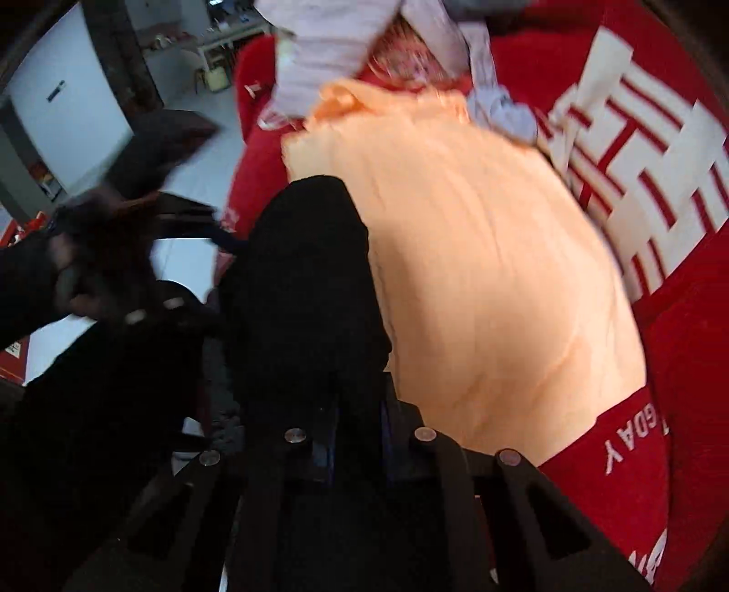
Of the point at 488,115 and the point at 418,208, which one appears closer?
the point at 418,208

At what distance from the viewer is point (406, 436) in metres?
0.08

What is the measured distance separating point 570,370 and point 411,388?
0.521 ft

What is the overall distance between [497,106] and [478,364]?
15.74 inches

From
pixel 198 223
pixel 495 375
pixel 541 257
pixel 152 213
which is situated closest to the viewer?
pixel 152 213

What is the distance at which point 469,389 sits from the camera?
0.667 feet

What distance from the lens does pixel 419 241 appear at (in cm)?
26.5

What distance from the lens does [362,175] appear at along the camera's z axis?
29.0 cm

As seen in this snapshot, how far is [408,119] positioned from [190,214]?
0.32m

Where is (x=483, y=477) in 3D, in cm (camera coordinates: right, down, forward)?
(3.5, 4.8, 6.5)

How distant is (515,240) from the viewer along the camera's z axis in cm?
27.0

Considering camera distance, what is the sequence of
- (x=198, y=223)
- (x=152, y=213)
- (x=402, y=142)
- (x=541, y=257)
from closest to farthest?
(x=152, y=213)
(x=198, y=223)
(x=541, y=257)
(x=402, y=142)

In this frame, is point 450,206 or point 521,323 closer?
point 521,323

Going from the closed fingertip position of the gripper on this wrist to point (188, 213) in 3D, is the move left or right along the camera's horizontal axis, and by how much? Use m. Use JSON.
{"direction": "left", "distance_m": 0.121}

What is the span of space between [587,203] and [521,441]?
1.161 feet

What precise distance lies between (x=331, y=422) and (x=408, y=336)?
5.69 inches

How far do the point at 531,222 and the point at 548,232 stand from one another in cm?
2.6

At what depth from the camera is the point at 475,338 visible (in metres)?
0.22

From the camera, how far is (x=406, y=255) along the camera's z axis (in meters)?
0.26

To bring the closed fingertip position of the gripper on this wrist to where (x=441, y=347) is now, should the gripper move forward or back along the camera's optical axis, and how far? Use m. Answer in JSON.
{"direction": "forward", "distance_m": 0.090}

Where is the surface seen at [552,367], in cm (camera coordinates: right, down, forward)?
(17.3, 5.3, 20.8)

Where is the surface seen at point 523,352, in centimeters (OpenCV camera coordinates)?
(14.3, 3.7, 21.6)

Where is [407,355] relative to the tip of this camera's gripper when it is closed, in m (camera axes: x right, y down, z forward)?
(0.035, -0.001, 0.086)

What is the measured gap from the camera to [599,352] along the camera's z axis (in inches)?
8.36

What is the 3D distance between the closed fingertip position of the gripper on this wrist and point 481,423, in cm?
12.2

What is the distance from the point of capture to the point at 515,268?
255 millimetres

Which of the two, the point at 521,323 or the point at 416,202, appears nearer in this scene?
the point at 521,323
